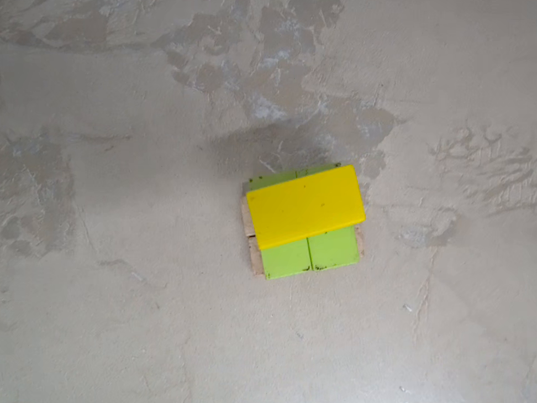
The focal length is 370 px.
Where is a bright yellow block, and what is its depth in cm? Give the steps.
Pixel: (312, 205)
Endpoints: (252, 221), (359, 192)
Size in pixels = sqrt((359 - 252)^2 + (221 - 192)^2) = 111 px
Actual size ≈ 5.9 cm
Distance from the camera = focal length * actual size / size in pixels = 370 * 5.9 / 111 = 19.7 cm
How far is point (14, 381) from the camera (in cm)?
25.1
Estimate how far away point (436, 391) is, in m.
0.26
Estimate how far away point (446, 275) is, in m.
0.26
